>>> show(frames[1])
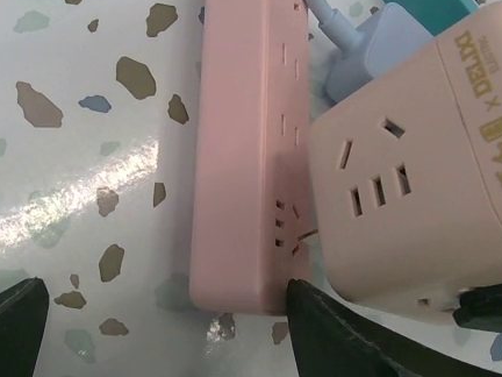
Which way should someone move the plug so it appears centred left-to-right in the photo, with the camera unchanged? Left
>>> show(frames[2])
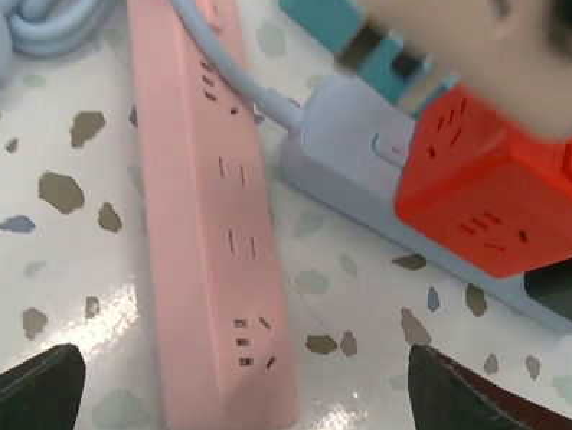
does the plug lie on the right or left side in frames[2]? Right
